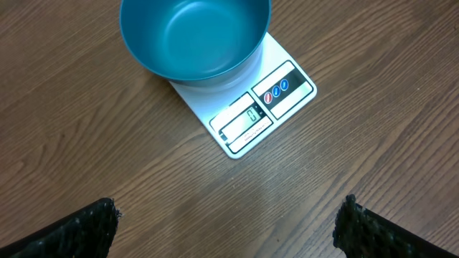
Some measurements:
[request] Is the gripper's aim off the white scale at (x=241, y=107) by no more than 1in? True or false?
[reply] false
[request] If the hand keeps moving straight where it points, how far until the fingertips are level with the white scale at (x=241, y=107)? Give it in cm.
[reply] about 22.1cm
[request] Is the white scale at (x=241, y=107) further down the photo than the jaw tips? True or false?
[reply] false
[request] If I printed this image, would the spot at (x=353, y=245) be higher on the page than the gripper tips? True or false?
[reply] false
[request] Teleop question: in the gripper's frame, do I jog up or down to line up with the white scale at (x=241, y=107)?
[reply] down
